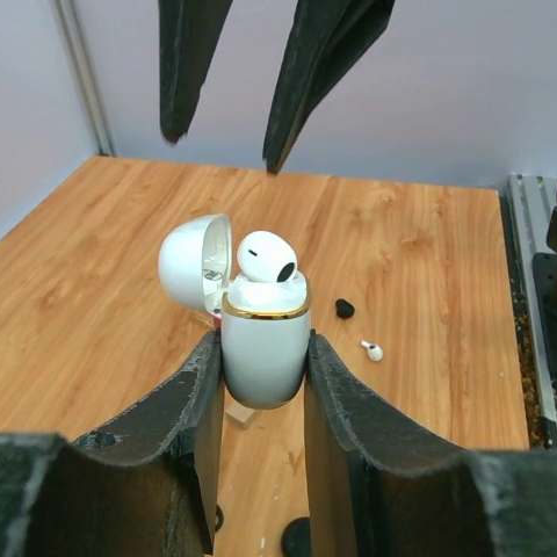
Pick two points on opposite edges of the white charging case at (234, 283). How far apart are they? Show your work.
Actual span ≈ 4.9 cm
Endpoints: (194, 219), (299, 384)
Span in the image = √((299 − 194)² + (384 − 219)²) = 196 px
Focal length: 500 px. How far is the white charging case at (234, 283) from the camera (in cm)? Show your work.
Depth = focal length × actual span ÷ span in the image = 500 × 4.9 ÷ 196 = 12.5 cm
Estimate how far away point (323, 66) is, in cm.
17.3
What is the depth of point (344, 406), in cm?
9.3
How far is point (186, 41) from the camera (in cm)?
15.3
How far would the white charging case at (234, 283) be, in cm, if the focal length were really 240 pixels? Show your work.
Depth = focal length × actual span ÷ span in the image = 240 × 4.9 ÷ 196 = 6.0 cm
